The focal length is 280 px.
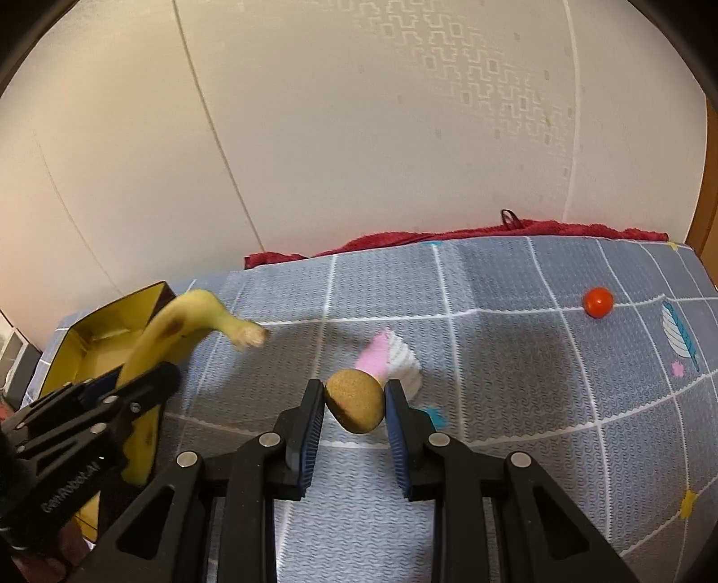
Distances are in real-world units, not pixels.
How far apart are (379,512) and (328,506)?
3.1cm

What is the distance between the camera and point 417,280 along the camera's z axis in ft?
0.803

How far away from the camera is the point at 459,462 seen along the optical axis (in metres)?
0.065

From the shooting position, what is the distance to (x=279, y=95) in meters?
0.199

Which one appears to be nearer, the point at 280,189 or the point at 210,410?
the point at 210,410

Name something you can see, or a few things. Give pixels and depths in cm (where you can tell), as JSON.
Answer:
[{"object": "kiwi", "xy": [355, 405], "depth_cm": 10.8}, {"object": "small red tomato", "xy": [598, 302]}, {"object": "checked cloth", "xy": [515, 358], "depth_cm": 17.3}]

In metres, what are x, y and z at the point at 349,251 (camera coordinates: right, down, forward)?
(-0.004, -0.068, 0.302)

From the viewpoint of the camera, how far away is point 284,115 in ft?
0.704

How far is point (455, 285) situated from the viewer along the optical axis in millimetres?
229

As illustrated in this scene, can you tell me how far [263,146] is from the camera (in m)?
0.241

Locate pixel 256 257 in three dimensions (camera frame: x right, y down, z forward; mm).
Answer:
(-125, -71, 335)

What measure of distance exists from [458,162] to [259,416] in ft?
0.968

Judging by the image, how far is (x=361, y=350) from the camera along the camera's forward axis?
207 millimetres

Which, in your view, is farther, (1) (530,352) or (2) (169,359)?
(1) (530,352)

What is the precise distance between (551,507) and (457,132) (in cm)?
28.8

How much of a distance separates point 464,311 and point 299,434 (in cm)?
17.3

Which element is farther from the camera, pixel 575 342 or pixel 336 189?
pixel 336 189

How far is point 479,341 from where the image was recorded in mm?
189
